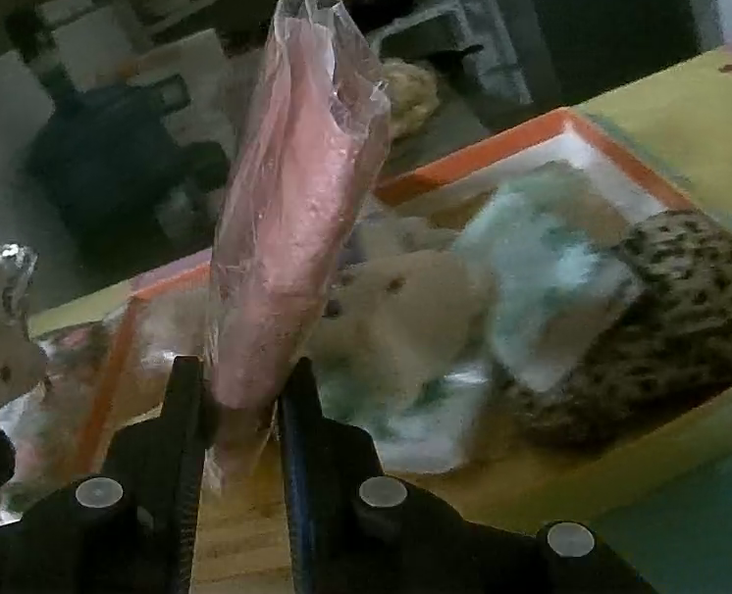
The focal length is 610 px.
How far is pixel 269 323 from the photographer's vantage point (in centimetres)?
9.7

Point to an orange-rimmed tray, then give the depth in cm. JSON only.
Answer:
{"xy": [582, 124], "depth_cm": 31.9}

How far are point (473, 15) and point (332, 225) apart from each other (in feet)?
6.842

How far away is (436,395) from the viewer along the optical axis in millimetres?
217

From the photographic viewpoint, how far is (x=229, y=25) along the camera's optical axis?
1.899 meters

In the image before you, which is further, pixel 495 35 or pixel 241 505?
pixel 495 35

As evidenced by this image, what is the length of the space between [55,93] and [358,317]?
0.949 m

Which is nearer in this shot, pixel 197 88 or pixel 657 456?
pixel 657 456

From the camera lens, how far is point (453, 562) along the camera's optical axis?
0.069 meters

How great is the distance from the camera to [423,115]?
3.967 ft

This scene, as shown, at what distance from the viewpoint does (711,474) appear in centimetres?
17.0

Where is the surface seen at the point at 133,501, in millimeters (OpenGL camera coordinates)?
(-31, -29, -77)

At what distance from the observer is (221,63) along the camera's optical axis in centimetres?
125.2

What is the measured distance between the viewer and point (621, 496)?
0.565 feet

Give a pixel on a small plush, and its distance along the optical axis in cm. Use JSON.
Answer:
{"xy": [407, 317], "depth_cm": 21.0}

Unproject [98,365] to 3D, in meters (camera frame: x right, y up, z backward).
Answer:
(-0.141, -0.039, -0.301)

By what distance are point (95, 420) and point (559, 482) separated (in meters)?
0.223

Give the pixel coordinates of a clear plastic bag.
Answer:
(299,193)

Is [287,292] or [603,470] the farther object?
[603,470]

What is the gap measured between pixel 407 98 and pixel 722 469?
3.654 ft
